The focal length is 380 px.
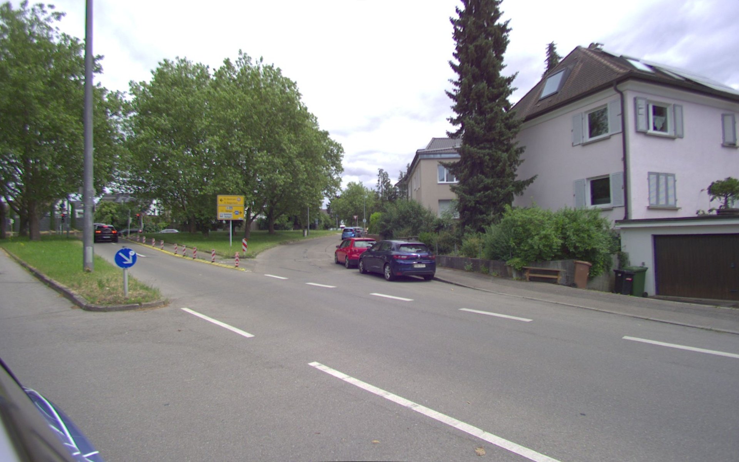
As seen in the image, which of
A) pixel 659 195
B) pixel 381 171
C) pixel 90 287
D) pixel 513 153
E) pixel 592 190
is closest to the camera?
pixel 90 287

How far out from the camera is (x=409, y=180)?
40707 millimetres

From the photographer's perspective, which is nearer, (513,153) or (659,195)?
(659,195)

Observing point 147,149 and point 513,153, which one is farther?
point 147,149

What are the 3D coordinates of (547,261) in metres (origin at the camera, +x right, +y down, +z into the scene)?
(6.32, 1.05, 13.23)

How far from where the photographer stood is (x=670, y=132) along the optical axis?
15.7 meters

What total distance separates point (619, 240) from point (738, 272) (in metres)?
3.22

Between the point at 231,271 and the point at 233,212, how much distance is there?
49.4 ft

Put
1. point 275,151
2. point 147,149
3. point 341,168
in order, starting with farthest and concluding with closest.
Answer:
point 341,168, point 275,151, point 147,149

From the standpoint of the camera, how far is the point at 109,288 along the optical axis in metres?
8.19

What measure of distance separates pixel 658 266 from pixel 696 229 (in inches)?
66.7

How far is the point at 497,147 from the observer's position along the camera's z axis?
59.0 ft

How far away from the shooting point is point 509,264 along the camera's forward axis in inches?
521

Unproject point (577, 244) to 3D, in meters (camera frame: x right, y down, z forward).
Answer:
(7.14, 0.48, 12.85)

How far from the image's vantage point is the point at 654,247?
1362 cm

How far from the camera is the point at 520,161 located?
1829 cm

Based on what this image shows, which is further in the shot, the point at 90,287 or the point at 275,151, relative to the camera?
the point at 275,151

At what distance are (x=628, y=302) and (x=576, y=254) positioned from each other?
4.51 meters

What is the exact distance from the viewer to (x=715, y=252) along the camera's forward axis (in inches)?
490

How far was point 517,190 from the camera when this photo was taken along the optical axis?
18.2 m

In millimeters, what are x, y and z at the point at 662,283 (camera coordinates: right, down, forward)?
(10535, 1839, 13526)

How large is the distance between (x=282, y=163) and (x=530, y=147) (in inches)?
955

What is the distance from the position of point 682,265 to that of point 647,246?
116cm
